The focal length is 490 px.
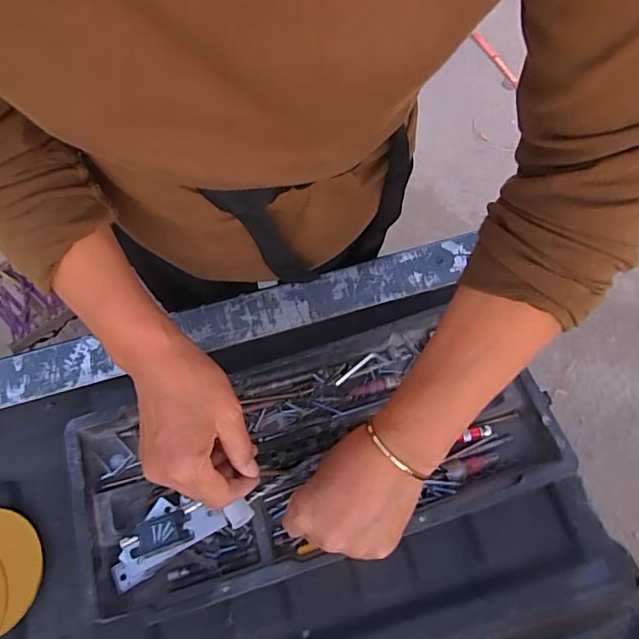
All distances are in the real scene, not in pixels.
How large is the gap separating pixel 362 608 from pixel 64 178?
1.381ft

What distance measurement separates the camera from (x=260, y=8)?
7.28 inches

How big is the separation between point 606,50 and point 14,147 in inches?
13.42

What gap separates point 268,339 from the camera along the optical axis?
51.5 cm

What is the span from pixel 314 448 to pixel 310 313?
5.62 inches

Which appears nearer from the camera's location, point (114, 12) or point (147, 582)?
point (114, 12)

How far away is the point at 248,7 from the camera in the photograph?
0.184 meters

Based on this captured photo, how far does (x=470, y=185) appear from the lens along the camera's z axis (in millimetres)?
1531

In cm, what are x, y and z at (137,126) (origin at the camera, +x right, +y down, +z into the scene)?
(-9.3, -9.9, 24.5)

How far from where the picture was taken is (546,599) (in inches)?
16.90

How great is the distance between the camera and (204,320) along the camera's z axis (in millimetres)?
504

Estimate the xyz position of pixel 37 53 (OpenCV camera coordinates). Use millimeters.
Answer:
(-119, -112, 200)

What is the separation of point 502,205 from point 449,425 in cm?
14.9

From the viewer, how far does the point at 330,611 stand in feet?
1.425

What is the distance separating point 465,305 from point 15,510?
0.444m

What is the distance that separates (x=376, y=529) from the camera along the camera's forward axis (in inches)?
14.16

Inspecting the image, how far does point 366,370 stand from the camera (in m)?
0.502

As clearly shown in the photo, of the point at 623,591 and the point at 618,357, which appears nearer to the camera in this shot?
the point at 623,591

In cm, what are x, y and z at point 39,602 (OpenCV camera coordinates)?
(-24.6, 24.7, 42.5)

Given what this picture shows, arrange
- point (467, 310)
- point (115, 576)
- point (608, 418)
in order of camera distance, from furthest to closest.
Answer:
point (608, 418) → point (115, 576) → point (467, 310)

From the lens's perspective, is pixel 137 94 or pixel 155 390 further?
pixel 155 390

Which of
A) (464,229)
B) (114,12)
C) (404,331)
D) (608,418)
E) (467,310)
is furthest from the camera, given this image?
(464,229)

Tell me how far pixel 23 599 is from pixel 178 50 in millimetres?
466
